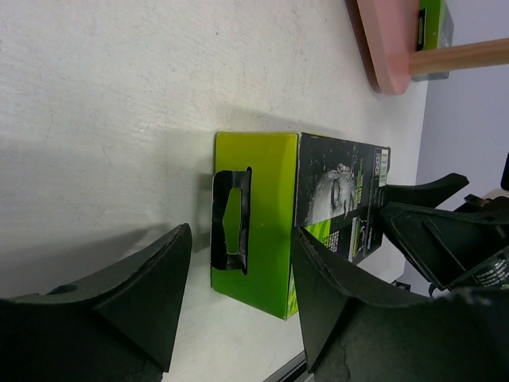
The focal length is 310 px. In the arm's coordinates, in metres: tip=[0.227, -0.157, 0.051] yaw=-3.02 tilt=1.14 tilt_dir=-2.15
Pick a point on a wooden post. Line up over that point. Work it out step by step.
Wooden post: pixel (488, 53)
Spot straight below the gripper: (189, 221)
Gap right in the image ≈ 0.365 m
Gap up in the image ≈ 0.161 m
Image right, in the arm's axes = (cos(yaw), sin(yaw)) = (cos(-3.02), sin(-3.02)) = (-0.993, -0.121)
Image up, in the arm's axes = (-sin(yaw), cos(yaw)) = (0.121, -0.993)
Move = gap right · image right + gap up · image up = 0.365 · (-0.993, -0.121) + 0.161 · (0.121, -0.993) = (-0.343, -0.204) m
Goal = tip + move = (0.227, -0.157) + (-0.343, -0.204) = (-0.116, -0.361) m
Distance to move = √((-0.343)² + (-0.204)²) = 0.399 m
Already lined up (within 0.02 m)? 0.399 ≥ 0.02, so no
